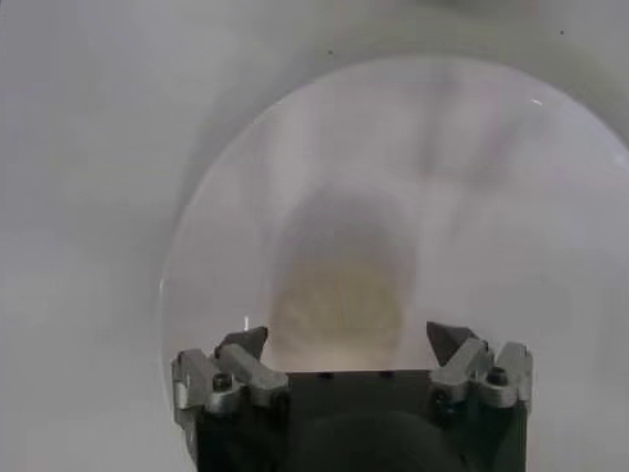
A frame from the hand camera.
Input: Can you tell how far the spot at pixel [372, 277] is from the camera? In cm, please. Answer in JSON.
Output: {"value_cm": 26.5}
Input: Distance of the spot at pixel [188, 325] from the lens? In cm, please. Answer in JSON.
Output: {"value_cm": 25.3}
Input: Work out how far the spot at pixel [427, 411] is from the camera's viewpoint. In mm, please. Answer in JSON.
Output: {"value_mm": 141}
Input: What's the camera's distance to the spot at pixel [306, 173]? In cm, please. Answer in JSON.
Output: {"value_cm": 25.7}
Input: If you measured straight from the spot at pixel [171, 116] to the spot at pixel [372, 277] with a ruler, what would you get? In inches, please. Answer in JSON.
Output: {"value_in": 6.4}
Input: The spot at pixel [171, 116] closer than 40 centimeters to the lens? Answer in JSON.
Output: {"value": true}
